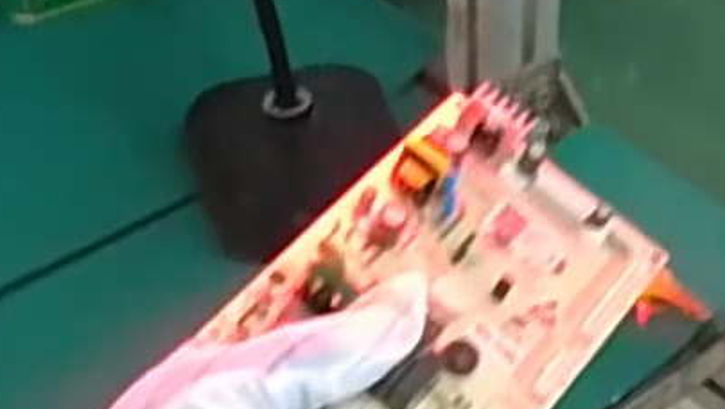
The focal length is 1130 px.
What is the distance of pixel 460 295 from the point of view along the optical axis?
0.379m

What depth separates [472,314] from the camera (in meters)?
0.377

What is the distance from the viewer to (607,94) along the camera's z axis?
1.958 ft

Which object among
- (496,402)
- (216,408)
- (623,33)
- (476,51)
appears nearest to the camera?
(216,408)

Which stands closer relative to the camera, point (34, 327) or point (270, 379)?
point (270, 379)

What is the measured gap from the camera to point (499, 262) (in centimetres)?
39.1

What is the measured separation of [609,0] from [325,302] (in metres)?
0.371

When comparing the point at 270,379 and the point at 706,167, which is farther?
the point at 706,167

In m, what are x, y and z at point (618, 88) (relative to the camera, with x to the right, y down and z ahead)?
(0.136, -0.062, 0.598)

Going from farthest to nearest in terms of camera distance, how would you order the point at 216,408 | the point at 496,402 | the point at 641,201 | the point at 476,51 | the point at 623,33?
1. the point at 623,33
2. the point at 476,51
3. the point at 641,201
4. the point at 496,402
5. the point at 216,408

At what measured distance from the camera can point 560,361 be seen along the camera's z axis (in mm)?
375

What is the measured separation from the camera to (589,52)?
621 millimetres

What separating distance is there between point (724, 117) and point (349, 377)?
323 mm

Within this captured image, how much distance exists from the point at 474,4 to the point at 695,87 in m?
0.135

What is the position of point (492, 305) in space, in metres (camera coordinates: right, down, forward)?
(0.044, 0.034, 0.381)

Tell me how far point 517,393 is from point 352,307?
67 mm

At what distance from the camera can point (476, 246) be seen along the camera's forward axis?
391 millimetres

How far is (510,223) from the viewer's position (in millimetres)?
400

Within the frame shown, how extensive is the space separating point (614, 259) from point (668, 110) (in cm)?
20.4

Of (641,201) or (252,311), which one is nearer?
(252,311)

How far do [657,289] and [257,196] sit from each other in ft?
0.656

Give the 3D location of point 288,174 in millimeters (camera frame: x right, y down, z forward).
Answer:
(-37, -14, 561)

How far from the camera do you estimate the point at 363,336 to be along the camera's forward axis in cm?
33.3
